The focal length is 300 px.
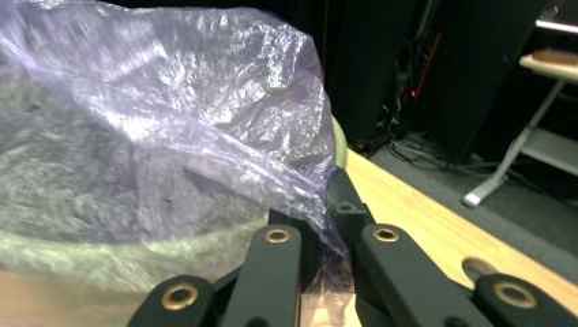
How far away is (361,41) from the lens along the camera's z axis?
4.932ft

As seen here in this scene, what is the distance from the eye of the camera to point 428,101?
1.923 m

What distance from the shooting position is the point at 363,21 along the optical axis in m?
1.464

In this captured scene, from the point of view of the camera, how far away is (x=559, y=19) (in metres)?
1.322

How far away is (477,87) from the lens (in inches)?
59.16

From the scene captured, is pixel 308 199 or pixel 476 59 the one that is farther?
pixel 476 59

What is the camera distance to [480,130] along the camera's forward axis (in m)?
1.542

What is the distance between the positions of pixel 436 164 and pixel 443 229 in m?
1.611

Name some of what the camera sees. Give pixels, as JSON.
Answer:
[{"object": "film", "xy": [205, 123]}]

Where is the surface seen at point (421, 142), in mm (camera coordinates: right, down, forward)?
(933, -148, 2066)

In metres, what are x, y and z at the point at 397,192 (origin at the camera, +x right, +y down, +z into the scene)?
(0.177, 0.047, 0.481)

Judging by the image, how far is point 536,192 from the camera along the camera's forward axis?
1732mm

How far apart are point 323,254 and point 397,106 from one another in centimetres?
197.4

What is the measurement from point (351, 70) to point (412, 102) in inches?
25.78

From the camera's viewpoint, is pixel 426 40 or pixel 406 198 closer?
pixel 406 198

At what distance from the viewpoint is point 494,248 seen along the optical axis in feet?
1.325

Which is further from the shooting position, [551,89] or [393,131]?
[393,131]

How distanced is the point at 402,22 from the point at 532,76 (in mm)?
708
